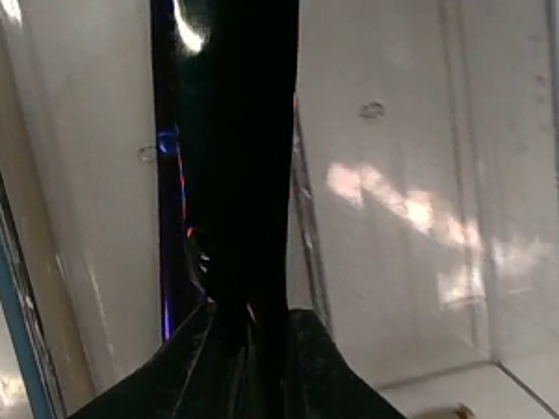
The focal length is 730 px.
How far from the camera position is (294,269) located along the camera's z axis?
262 mm

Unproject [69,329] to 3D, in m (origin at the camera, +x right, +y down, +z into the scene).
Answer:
(-0.073, 0.042, 0.253)

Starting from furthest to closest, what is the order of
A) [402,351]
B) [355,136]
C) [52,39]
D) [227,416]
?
[402,351] → [355,136] → [52,39] → [227,416]

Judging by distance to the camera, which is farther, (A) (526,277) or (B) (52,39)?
(A) (526,277)

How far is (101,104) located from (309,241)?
0.282ft

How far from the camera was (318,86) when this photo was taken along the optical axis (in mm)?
251

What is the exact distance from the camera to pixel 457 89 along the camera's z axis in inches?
10.23

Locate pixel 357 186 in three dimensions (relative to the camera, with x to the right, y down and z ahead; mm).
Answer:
(28, -8, 261)

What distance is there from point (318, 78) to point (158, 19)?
0.06 meters

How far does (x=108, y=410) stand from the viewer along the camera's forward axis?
0.09 metres

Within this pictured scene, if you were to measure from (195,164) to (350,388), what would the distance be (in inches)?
1.92

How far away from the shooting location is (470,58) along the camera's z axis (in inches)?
10.17

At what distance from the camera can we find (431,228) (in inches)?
10.63

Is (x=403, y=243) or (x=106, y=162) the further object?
(x=403, y=243)

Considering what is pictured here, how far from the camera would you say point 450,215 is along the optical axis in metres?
0.27

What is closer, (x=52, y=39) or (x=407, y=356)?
(x=52, y=39)

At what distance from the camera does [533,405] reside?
295 millimetres

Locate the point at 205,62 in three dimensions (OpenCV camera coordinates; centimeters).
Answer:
(-1.2, -2.3, 11.6)

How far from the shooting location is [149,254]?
0.825 ft

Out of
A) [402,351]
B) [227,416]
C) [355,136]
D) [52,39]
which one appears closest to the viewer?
[227,416]

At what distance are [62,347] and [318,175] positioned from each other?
109mm

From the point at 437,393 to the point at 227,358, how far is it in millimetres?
171

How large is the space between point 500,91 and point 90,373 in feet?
0.59
